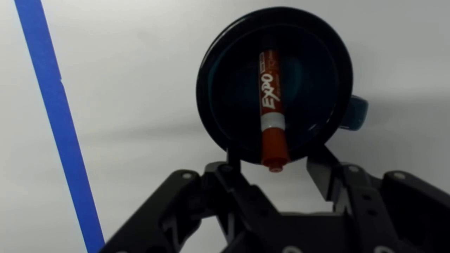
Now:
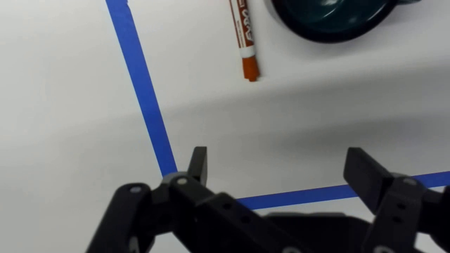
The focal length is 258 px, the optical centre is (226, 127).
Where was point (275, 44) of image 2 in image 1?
hidden
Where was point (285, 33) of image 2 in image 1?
hidden
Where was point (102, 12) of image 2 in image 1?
[30, 85]
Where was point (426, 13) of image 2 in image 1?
[372, 118]
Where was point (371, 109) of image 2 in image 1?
[319, 205]
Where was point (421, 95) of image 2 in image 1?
hidden
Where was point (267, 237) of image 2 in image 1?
on the gripper
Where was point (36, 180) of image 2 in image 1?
out of view
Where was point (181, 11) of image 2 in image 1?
[120, 93]
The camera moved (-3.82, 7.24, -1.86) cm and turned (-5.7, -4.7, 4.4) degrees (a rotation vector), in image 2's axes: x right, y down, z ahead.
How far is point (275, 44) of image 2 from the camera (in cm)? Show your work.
Same point in image 1: hidden, so can't triangulate
Estimated depth ≈ 28.8 cm
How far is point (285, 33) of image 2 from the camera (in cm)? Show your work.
Same point in image 1: hidden, so can't triangulate
Estimated depth ≈ 28.3 cm
